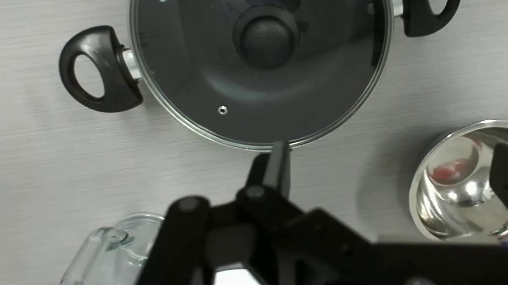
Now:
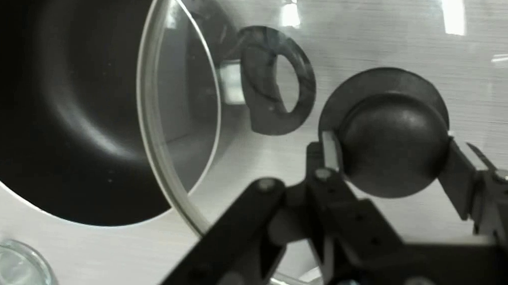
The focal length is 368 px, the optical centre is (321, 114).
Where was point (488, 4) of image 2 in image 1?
out of view
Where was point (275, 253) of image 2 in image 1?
on the gripper
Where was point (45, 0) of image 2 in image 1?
out of view
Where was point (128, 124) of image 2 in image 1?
hidden
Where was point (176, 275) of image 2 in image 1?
on the gripper
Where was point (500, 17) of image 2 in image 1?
out of view
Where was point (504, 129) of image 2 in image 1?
out of view
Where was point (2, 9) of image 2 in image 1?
out of view
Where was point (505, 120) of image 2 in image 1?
out of view
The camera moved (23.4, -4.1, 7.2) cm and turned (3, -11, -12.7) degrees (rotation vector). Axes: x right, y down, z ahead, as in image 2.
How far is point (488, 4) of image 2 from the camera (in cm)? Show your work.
Same point in image 1: out of view, so can't triangulate
Estimated depth ~ 31.3 cm
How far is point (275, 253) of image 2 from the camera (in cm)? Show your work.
Same point in image 1: it moves with the camera, so can't triangulate
Estimated depth ~ 11.7 cm
